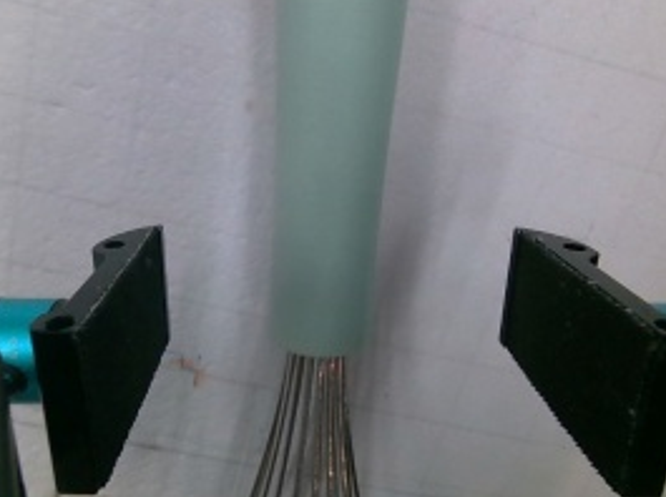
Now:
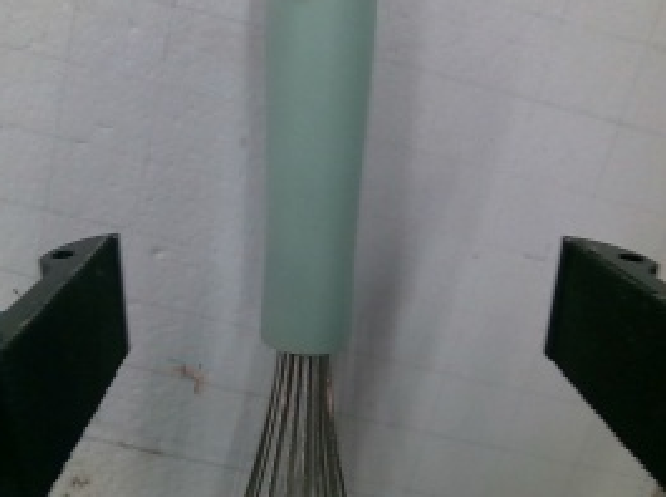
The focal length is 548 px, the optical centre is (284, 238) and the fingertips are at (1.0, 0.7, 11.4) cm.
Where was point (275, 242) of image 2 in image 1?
[286, 230]
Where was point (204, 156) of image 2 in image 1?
[203, 123]
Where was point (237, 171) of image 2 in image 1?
[241, 141]
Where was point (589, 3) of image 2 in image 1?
out of view
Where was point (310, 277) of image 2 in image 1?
[326, 273]
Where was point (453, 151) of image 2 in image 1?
[491, 118]
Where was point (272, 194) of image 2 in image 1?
[286, 172]
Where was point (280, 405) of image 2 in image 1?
[289, 403]
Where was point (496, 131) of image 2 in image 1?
[542, 95]
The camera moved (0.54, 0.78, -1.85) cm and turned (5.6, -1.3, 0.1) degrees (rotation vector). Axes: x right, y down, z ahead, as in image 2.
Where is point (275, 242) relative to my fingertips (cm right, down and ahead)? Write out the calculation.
Match in image 1: (286, 230)
Lens distortion: small
Without the rotation = (286, 230) rotated by (-5.6, 1.3, -0.1) degrees = (299, 284)
Parallax in y = 284 − 242 = 42 px
Pixels from centre = 284 − 238 = 46 px
Depth = (focal length × move down − pixels from centre × move ahead) ÷ parallax = (548 × 0.78 − 46 × (-1.85)) ÷ 42 = (427.44 − (-85.1)) ÷ 42 = 512.54 ÷ 42 = 12.2 cm
Right of the camera = (x − centre x) × depth ÷ focal length = (275 − 284) × 12.2 ÷ 548 = -0.2 cm
Down from the camera = (y − centre y) × depth ÷ focal length = (242 − 238) × 12.2 ÷ 548 = 0.1 cm
From the fingertips = (right, down, depth) − fingertips = (-0.2, 0.1, 12.2) − (1.0, 0.7, 11.4) = (-1.2, -0.6, 0.8) cm
Between the fingers? maybe
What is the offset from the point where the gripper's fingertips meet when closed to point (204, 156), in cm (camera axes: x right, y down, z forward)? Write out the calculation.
Match in image 1: (203, 123)
Lens distortion: small
Without the rotation = (203, 123) rotated by (-5.6, 1.3, -0.1) degrees = (217, 178)
Parallax in y = 178 − 156 = 22 px
Pixels from centre = 178 − 238 = -60 px
Depth = (focal length × move down − pixels from centre × move ahead) ÷ parallax = (548 × 0.78 − (-60) × (-1.85)) ÷ 22 = (427.44 − 111) ÷ 22 = 316.44 ÷ 22 = 14.4 cm
Right of the camera = (x − centre x) × depth ÷ focal length = (204 − 284) × 14.4 ÷ 548 = -2.1 cm
Down from the camera = (y − centre y) × depth ÷ focal length = (156 − 238) × 14.4 ÷ 548 = -2.2 cm
From the fingertips = (right, down, depth) − fingertips = (-2.1, -2.2, 14.4) − (1.0, 0.7, 11.4) = (-3.1, -2.9, 3.0) cm
Between the fingers? no
